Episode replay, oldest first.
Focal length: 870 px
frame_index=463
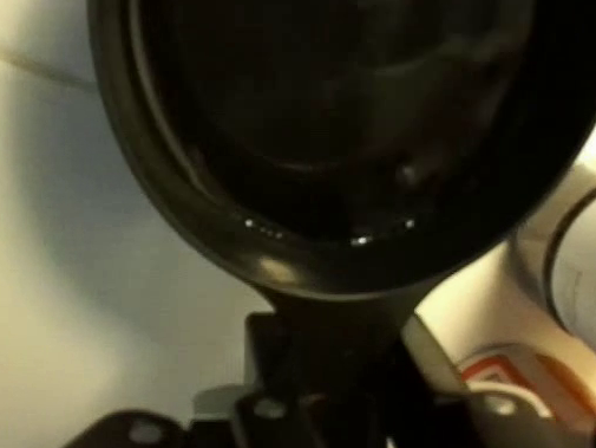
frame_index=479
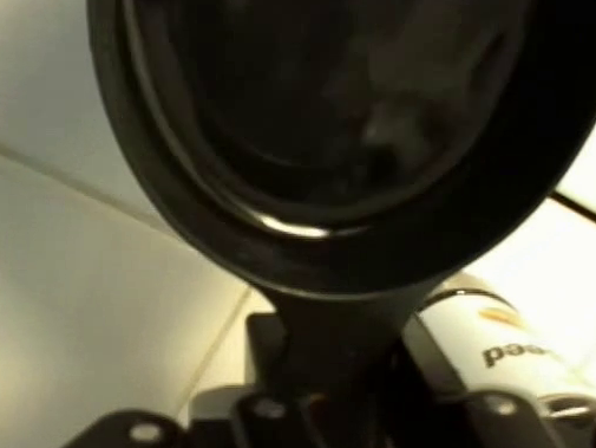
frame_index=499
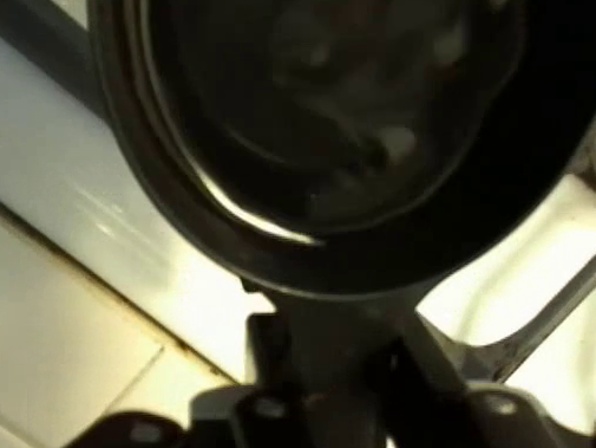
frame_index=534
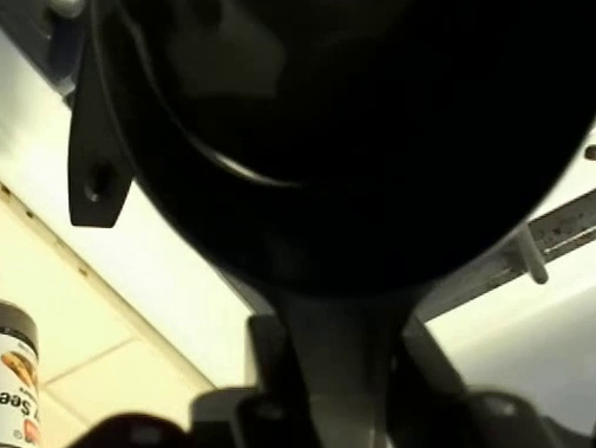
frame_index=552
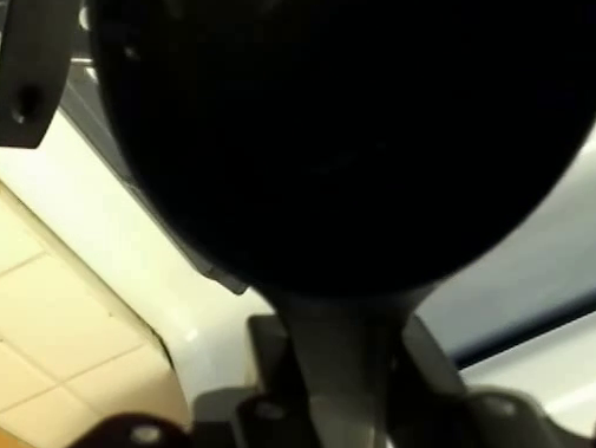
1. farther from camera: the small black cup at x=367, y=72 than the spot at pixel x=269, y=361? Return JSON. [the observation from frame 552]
{"result": true}
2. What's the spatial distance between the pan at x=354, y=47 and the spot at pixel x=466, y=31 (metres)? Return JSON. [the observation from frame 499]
{"result_m": 0.021}
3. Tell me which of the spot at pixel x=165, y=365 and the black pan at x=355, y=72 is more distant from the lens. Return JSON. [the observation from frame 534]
{"result": "spot at pixel x=165, y=365"}
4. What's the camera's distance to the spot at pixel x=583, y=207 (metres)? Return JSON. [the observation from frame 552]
{"result_m": 0.556}
